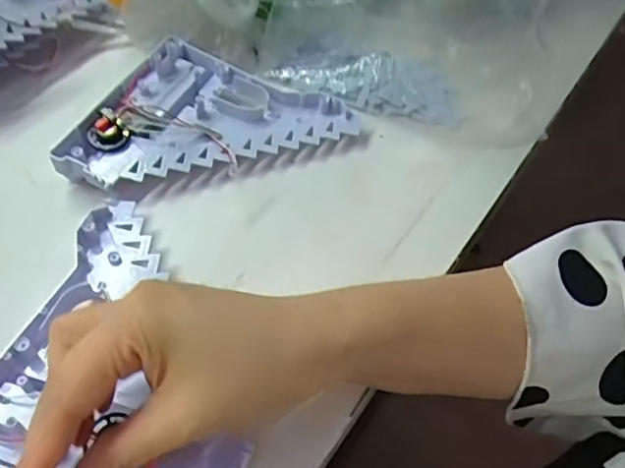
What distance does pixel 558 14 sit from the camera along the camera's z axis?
42.1 centimetres

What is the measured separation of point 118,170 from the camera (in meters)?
0.357

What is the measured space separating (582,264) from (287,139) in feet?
0.649

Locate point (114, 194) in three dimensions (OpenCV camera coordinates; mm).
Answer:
(-122, -25, 350)

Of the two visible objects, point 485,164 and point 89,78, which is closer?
point 485,164

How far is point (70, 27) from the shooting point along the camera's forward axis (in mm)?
440

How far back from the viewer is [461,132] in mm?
400

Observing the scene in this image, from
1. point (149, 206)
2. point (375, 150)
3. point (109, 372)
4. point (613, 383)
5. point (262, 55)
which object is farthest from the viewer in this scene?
point (262, 55)

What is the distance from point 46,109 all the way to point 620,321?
15.99 inches

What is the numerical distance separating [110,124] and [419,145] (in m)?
0.209

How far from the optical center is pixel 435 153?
395mm

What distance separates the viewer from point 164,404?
21.1 centimetres

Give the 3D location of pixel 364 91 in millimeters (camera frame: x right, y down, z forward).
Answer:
(38, -103, 411)

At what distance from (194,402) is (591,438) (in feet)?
0.997

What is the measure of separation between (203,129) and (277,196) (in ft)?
0.222

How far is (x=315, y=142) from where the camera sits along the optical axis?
385 millimetres

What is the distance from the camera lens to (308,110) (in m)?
0.397

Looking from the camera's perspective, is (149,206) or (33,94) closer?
(149,206)

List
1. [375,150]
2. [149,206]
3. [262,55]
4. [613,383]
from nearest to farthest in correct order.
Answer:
[613,383]
[149,206]
[375,150]
[262,55]

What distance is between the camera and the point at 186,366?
20.9cm

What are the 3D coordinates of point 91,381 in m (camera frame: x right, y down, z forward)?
(-0.081, 0.054, 0.206)

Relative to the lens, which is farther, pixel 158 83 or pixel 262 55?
pixel 262 55
